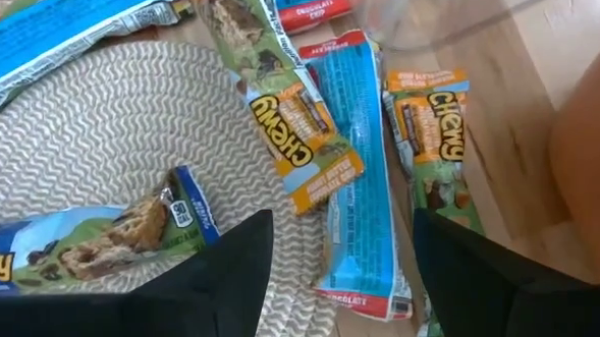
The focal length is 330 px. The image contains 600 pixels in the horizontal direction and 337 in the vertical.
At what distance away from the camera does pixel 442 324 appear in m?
0.084

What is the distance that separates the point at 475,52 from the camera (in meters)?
0.167

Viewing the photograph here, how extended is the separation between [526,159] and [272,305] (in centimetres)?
14.3

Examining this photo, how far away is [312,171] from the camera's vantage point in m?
0.141

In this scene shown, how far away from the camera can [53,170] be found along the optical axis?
7.17 inches

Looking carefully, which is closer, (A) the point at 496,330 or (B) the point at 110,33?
(A) the point at 496,330

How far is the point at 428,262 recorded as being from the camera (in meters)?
0.090

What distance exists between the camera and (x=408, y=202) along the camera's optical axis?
15.7 cm

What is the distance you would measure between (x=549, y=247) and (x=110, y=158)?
0.737ft

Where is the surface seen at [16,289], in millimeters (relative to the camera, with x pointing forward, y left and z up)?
(151, 125, -53)

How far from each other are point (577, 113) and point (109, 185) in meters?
0.224

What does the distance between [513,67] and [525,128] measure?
3.3 centimetres

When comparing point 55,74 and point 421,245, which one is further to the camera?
point 55,74

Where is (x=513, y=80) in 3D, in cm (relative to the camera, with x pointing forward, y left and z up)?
(16.3, -11.0, 4.5)

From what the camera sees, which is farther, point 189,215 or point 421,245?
point 189,215

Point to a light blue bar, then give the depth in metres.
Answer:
[365,225], 0.140 metres

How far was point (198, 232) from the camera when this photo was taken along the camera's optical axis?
14.4 centimetres

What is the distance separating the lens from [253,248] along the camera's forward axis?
0.264 feet
